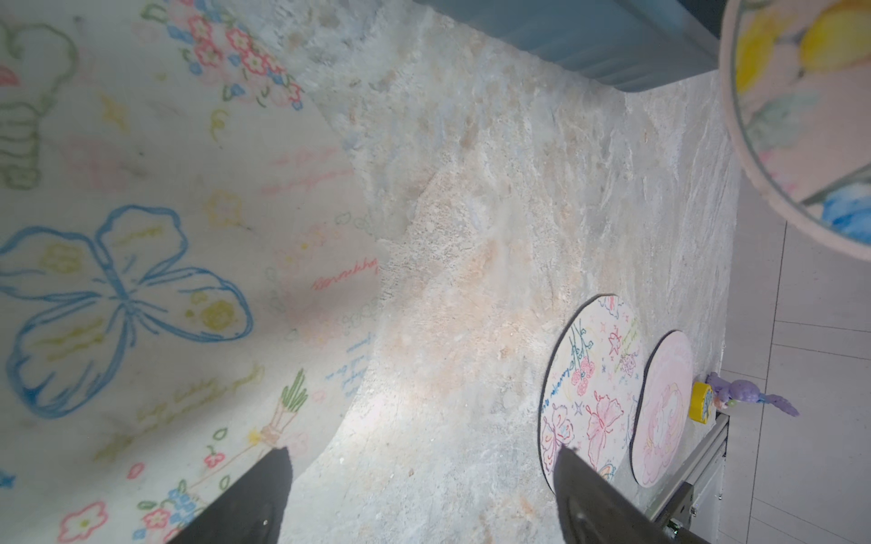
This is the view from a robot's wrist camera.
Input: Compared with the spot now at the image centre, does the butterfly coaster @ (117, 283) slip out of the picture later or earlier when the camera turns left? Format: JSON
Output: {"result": "later"}
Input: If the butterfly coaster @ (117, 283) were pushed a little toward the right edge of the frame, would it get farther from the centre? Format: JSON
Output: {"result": "no"}
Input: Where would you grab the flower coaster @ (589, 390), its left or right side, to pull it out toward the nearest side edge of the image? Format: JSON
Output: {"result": "right"}
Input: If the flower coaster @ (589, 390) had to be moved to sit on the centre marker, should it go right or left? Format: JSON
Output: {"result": "left"}
